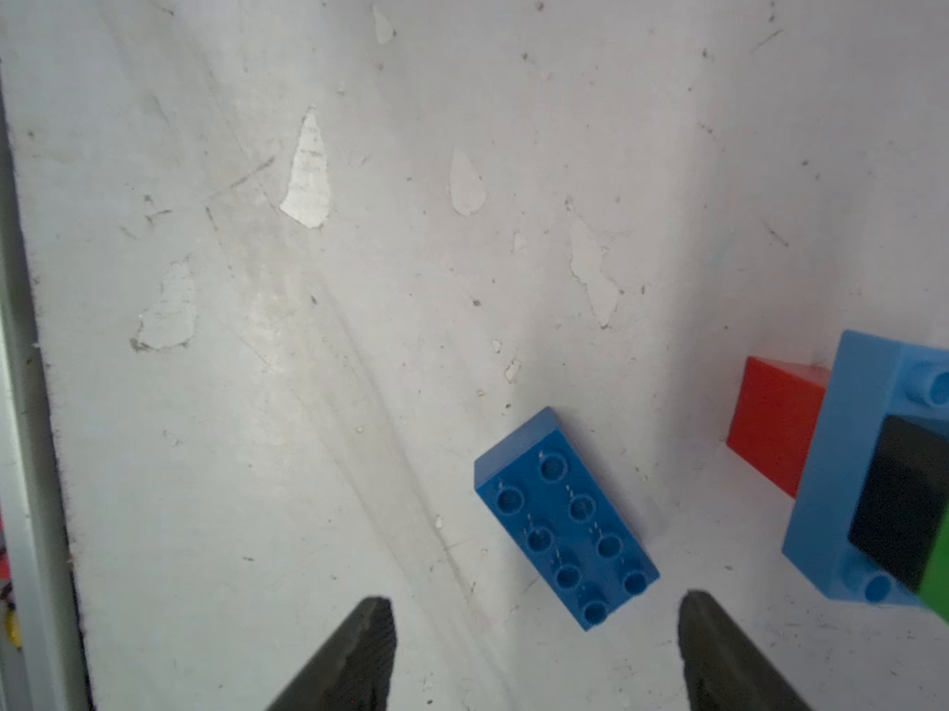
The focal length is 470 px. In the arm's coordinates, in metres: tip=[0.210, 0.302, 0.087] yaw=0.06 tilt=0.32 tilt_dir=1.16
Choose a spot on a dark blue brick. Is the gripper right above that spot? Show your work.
Dark blue brick: at (566, 518)
Where the gripper would land: (510, 503)
Gap right in the image: about 0.019 m
Gap up in the image: about -0.008 m
Image right, in the arm's axes = (cos(yaw), sin(yaw)) = (cos(0.06), sin(0.06)) = (0.998, 0.060)
Image up, in the arm's axes = (-sin(yaw), cos(yaw)) = (-0.060, 0.998)
Move = gap right * image right + gap up * image up = 0.019 * (0.998, 0.060) + (-0.008) * (-0.060, 0.998) = (0.019, -0.007) m
New position = tip + move = (0.210, 0.302) + (0.019, -0.007) = (0.229, 0.295) m
Distance to move = sqrt(0.019^2 + (-0.007)^2) = 0.02025 m
Lined up (within 0.02 m)? 0.02025 >= 0.02, so no
